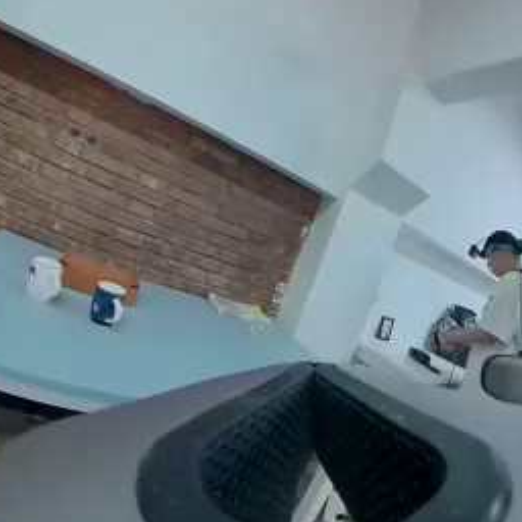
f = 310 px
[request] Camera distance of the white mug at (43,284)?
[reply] Approx. 22.8 in.
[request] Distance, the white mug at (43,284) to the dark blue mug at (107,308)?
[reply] Approx. 6.3 in.
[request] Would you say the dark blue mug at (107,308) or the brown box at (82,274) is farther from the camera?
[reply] The brown box.
